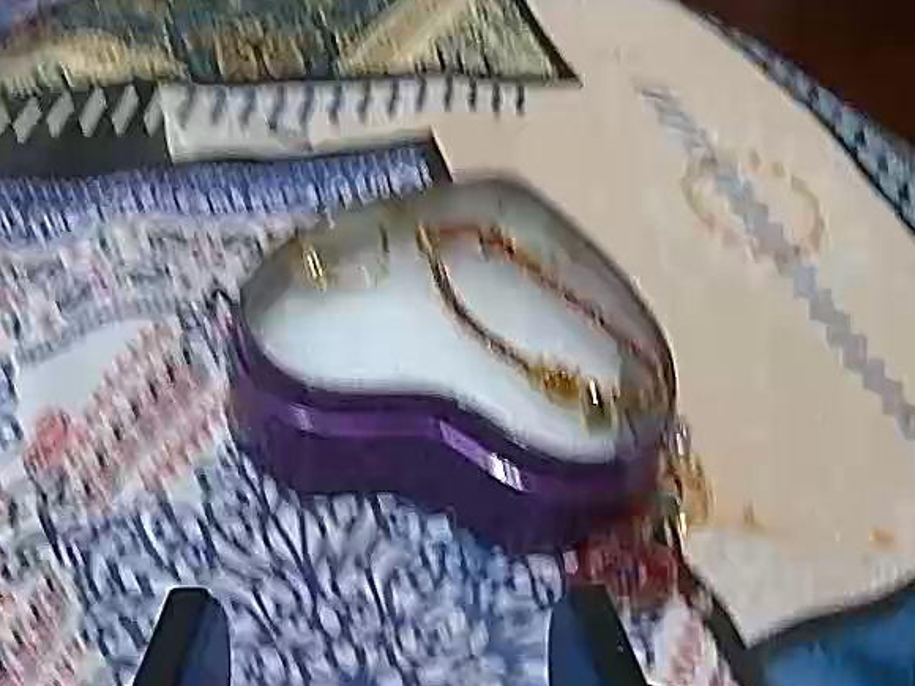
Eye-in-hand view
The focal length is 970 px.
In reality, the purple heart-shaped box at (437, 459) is 10 cm wide.
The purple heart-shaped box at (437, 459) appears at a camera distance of 21 cm.
